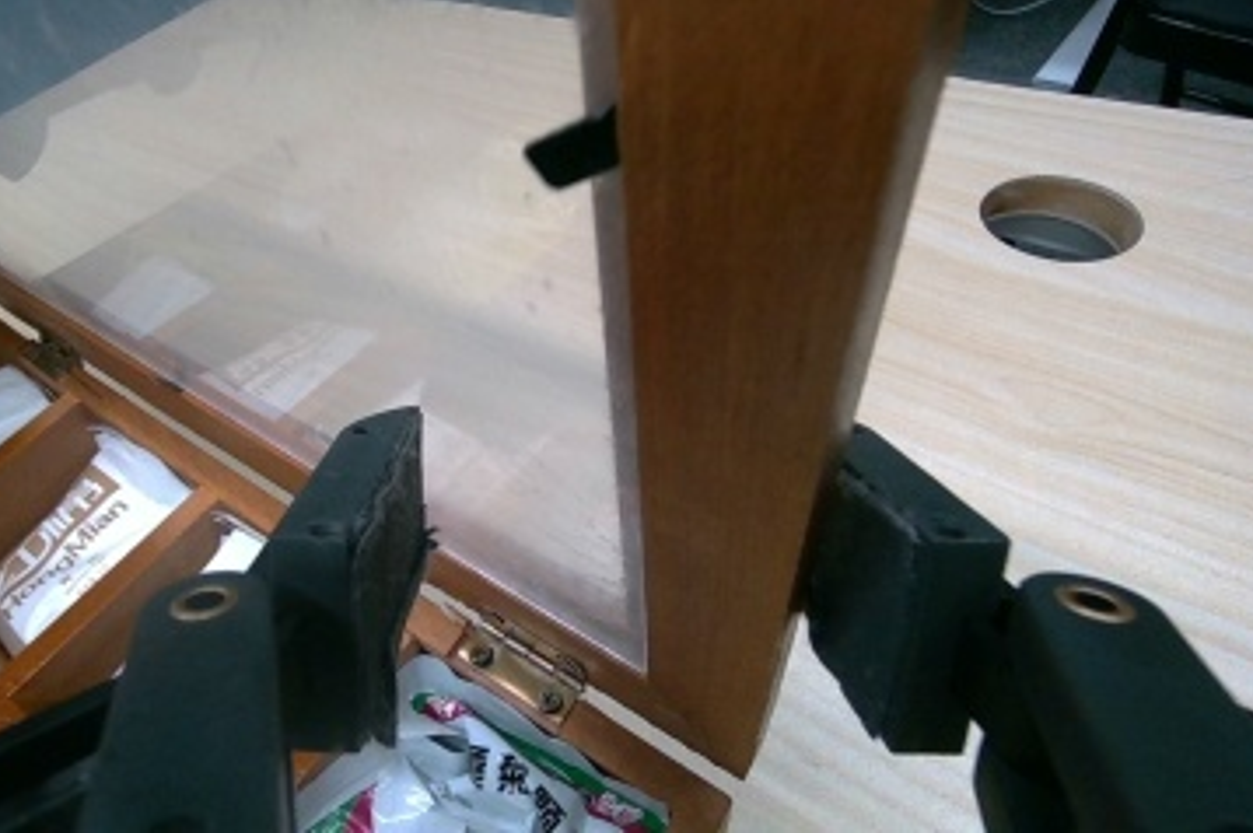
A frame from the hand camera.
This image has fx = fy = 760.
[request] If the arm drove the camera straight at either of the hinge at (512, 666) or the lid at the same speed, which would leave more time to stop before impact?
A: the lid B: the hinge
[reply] B
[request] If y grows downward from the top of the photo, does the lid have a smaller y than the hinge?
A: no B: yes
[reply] B
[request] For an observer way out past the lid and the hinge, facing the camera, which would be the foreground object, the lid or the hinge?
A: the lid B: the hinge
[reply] B
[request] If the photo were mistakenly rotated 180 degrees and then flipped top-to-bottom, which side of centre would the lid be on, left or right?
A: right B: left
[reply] A
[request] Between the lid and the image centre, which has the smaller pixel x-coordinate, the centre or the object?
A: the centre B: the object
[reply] B
